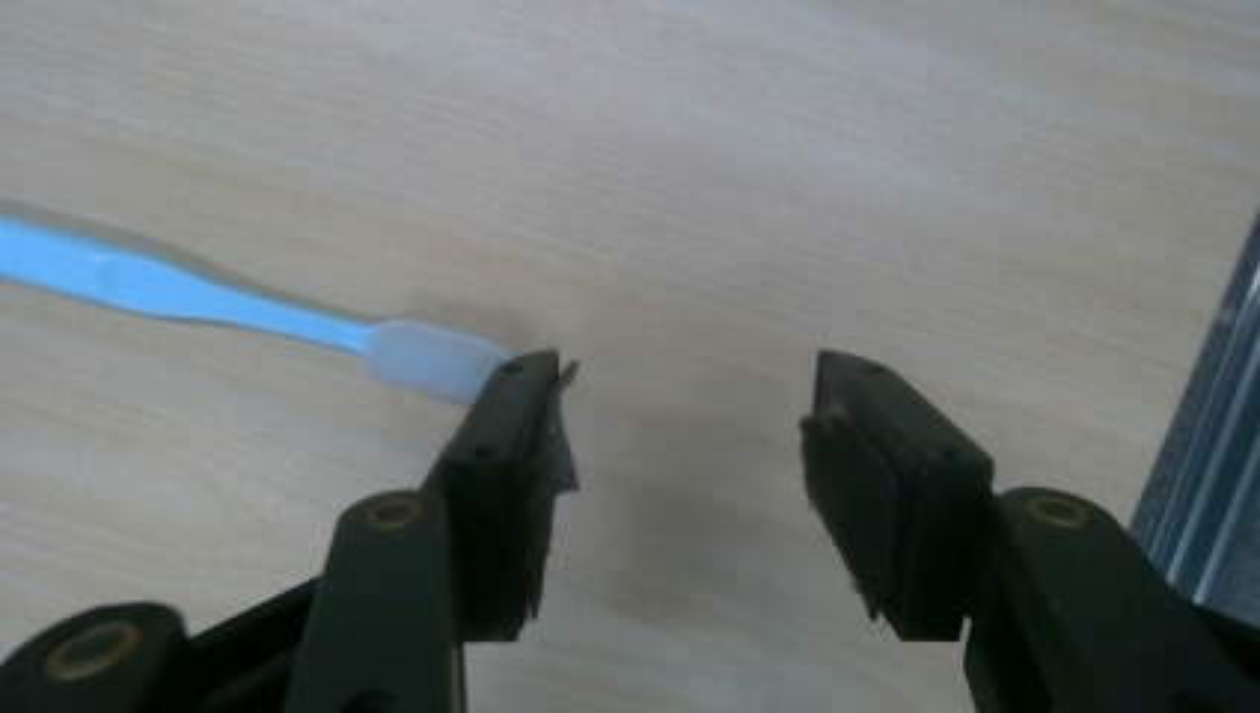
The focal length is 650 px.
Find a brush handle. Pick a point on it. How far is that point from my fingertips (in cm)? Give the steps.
Where the fingertips would meet: pixel (679, 393), depth ~ 11.2 cm
Brush handle: pixel (102, 274), depth ~ 13.9 cm
Ahead = object depth - fingertip depth = 13.9 - 11.2 = 2.7 cm
Right of the fingertips ~ -12.3 cm
Down from the fingertips ~ -2.4 cm
Straight-line distance = sqrt(ahead**2 + right**2 + down**2) = sqrt(2.7**2 + (-12.3)**2 + (-2.4)**2) = 12.8 cm
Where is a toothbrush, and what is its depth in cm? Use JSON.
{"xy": [438, 360], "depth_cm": 14.1}
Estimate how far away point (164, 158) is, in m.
0.14
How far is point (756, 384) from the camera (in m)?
0.14
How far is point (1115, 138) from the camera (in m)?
0.13
